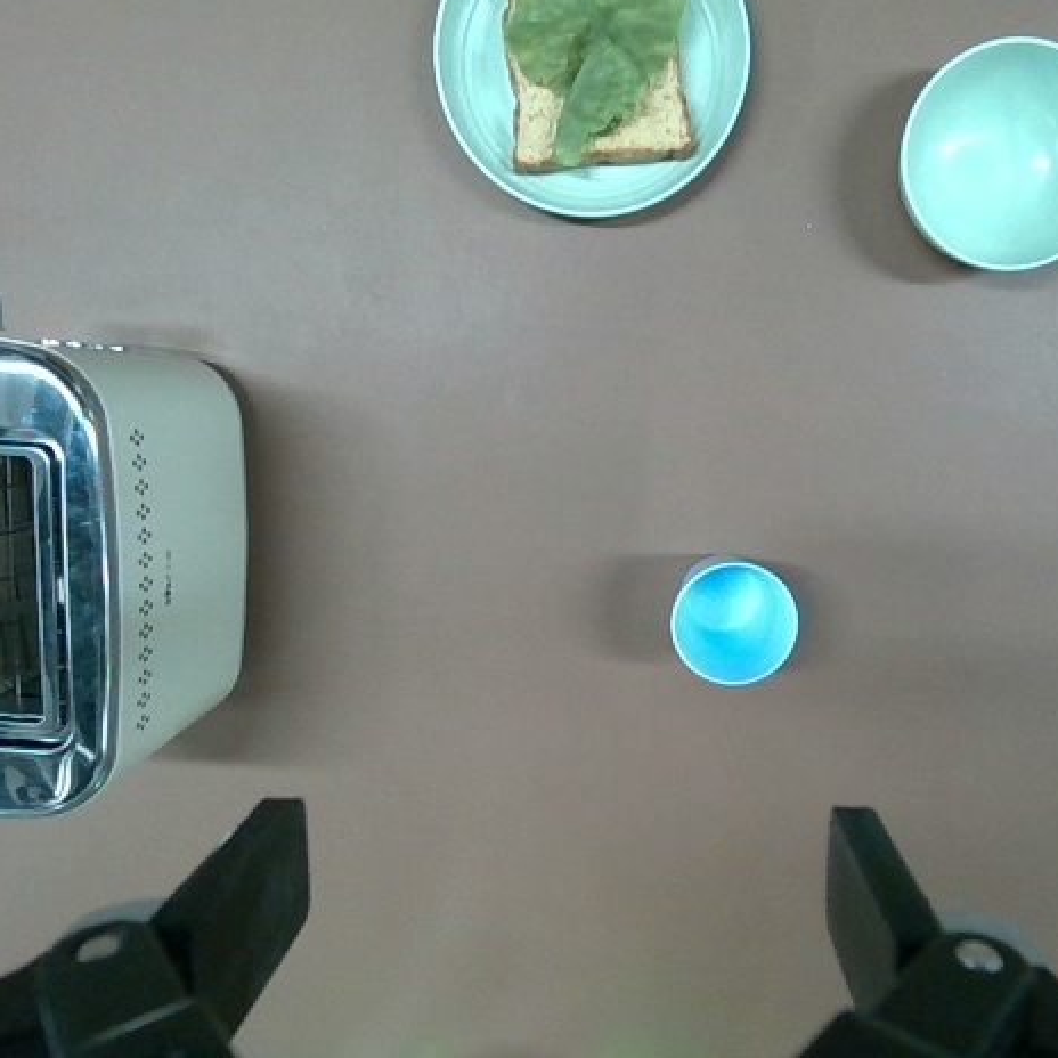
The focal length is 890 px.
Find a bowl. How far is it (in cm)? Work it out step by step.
Location: (1015, 144)
Edge pixels: (1014, 37), (1014, 270)
Size in pixels = 270 - 37 = 233 px
Real size ≈ 13.7 cm
Distance = focal length × real size / size in pixels = 890 × 13.7 / 233 = 52.3 cm
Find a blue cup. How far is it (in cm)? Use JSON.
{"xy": [737, 619], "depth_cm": 60.5}
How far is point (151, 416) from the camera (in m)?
0.486
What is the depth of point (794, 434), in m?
0.607
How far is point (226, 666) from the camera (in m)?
0.597
